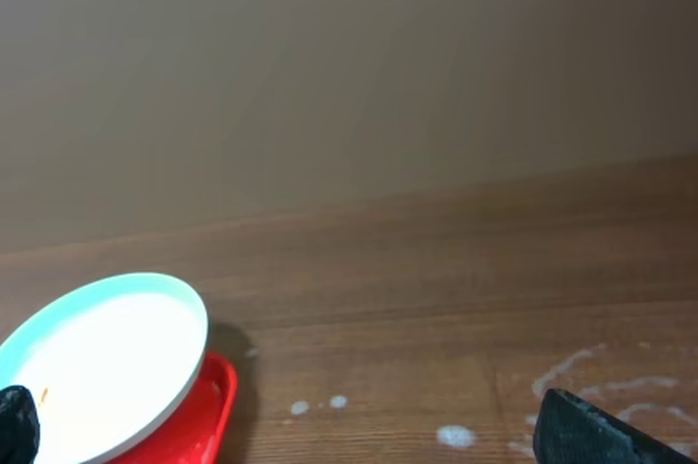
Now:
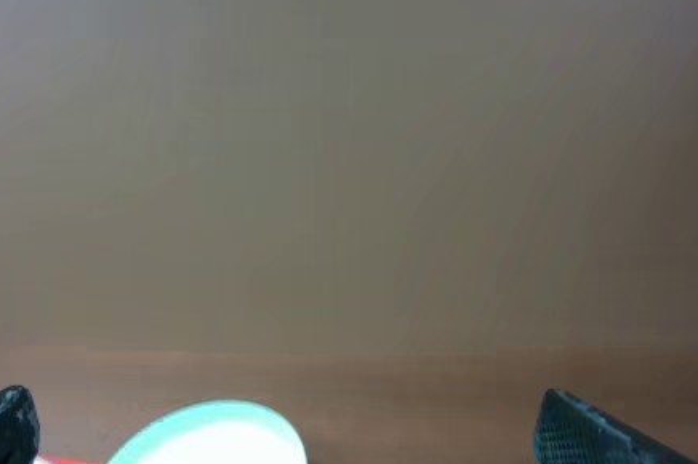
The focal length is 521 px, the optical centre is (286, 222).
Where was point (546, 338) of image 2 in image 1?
[451, 176]
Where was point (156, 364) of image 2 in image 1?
[54, 259]
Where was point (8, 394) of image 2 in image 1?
on the gripper
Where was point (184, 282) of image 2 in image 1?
[70, 166]
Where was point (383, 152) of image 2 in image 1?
out of view
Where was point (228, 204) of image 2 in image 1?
[102, 69]
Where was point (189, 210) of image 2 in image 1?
[60, 82]
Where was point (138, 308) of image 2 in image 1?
[24, 202]
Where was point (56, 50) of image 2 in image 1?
out of view
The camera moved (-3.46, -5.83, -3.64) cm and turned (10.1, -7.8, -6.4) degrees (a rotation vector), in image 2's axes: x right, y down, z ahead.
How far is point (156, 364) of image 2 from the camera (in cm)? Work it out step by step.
Same point in image 1: (54, 259)
Lens distortion: small
With the camera's turn undone = (54, 259) rotated by (-10.1, 7.8, 6.4) degrees = (123, 327)
Disparity in y = 327 − 364 = -37 px
Pixels from centre = 327 − 222 = 105 px
Depth = (focal length × move down − pixels from centre × move ahead) / disparity = (521 × (-5.83) − 105 × (-3.64)) / (-37) = (-3037.43 − (-382.2)) / (-37) = -2655.23 / (-37) = 71.8 cm
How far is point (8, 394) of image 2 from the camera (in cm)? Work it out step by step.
Same point in image 1: it moves with the camera, so can't triangulate
Estimated depth ≈ 8.7 cm
